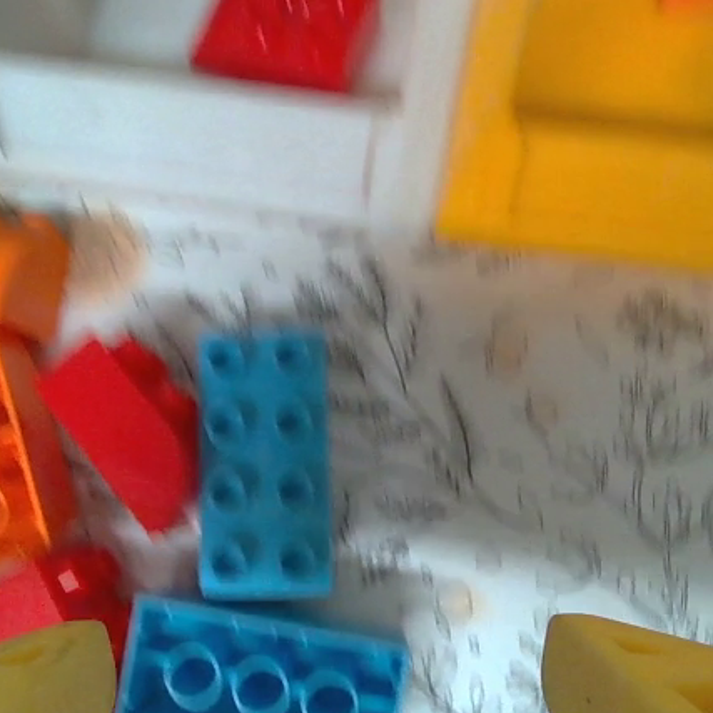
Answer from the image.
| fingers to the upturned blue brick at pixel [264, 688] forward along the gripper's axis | 3.8 cm |
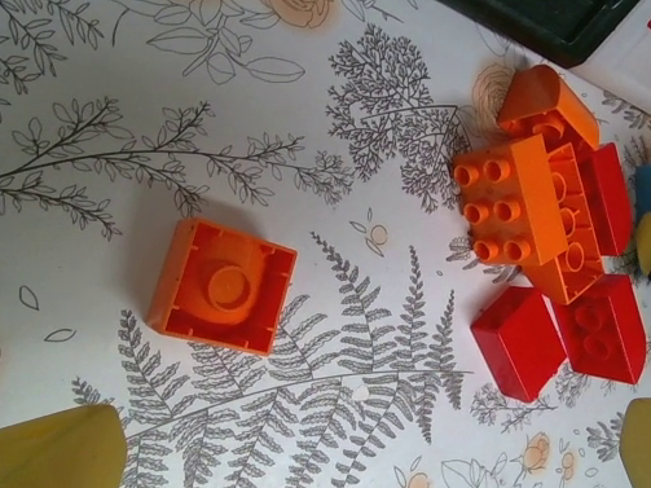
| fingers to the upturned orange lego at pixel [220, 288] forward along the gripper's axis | 5.1 cm |
